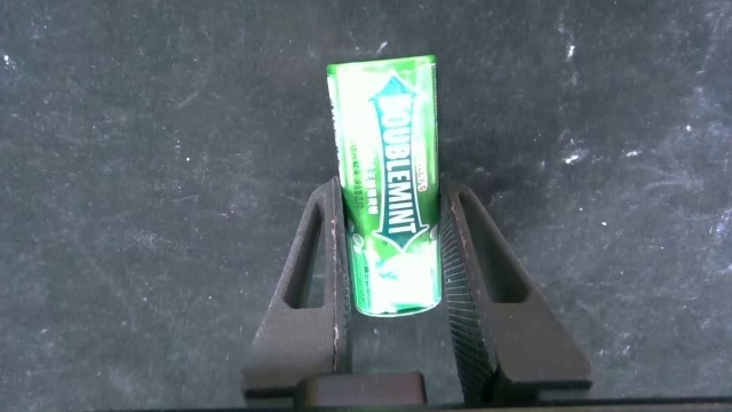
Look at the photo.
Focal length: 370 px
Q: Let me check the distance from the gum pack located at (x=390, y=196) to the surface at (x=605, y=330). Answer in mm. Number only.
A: 125
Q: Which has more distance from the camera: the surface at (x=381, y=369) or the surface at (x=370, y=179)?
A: surface at (x=381, y=369)
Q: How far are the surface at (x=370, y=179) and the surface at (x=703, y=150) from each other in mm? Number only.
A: 127
